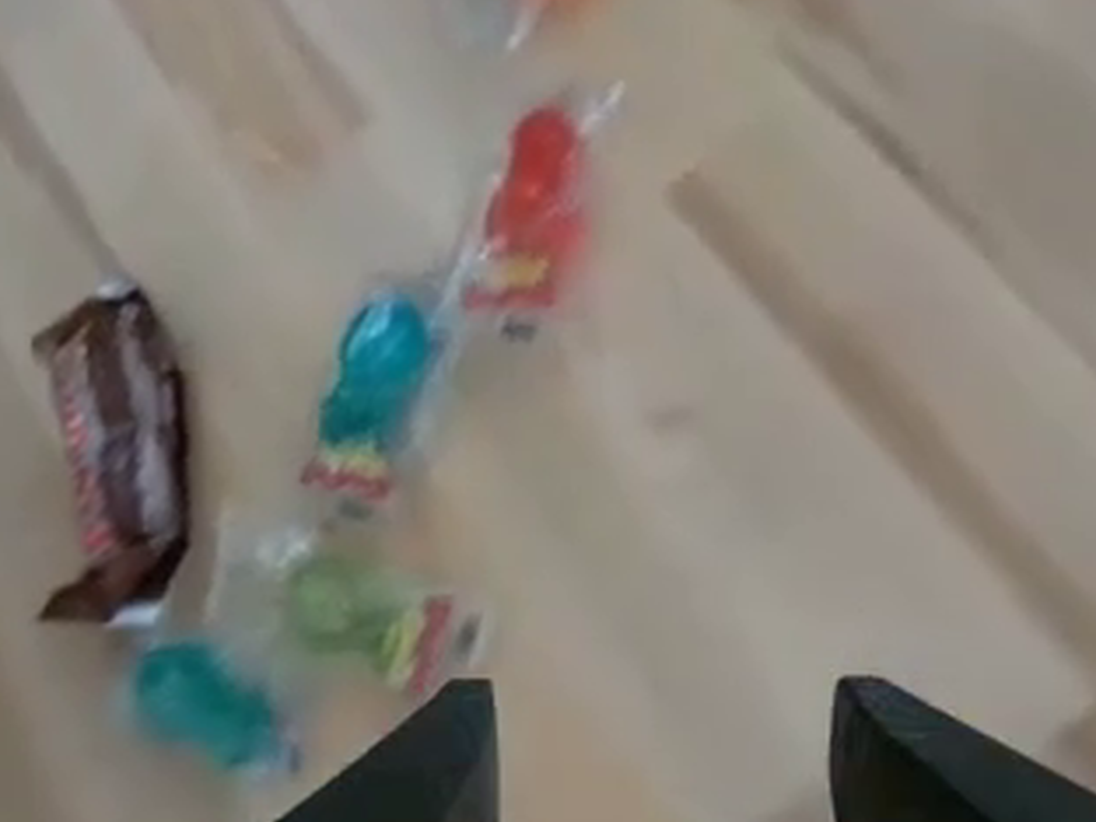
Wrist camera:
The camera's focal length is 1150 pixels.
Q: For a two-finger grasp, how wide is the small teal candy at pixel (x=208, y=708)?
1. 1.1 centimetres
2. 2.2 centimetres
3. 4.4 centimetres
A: 2
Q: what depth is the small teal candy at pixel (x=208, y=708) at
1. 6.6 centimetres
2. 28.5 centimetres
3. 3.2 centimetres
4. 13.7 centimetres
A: 2
